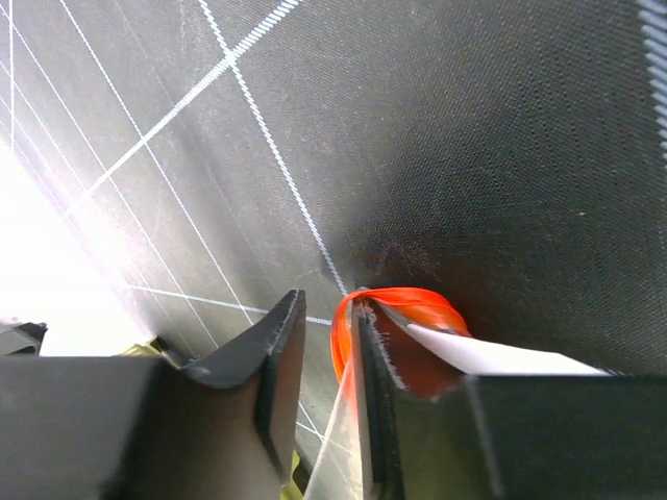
### Camera distance of pixel (x=504, y=126)?
a: 5.1 cm b: 3.2 cm c: 8.1 cm
c

### Along the camera's optical axis, how much farther is pixel (x=196, y=225) than pixel (x=387, y=283)?
a: 9.1 cm b: 13.0 cm
a

### I want to know how far pixel (x=16, y=240) is from the camera.
a: 31.4 cm b: 63.0 cm c: 15.7 cm d: 126.5 cm
b

### i need the depth for pixel (x=496, y=33)
a: 10.4 cm b: 7.3 cm
b

### Tell me how far into the scene pixel (x=377, y=377) sits, measured from the camera.
a: 8.4 cm b: 13.0 cm
a

### In this picture, how far from the camera is pixel (x=615, y=302)?
a: 5.8 cm b: 8.5 cm c: 4.0 cm d: 2.8 cm
b

### What is the distance between pixel (x=377, y=377) and pixel (x=496, y=33), measured point to point?
a: 7.0 cm b: 4.4 cm
a

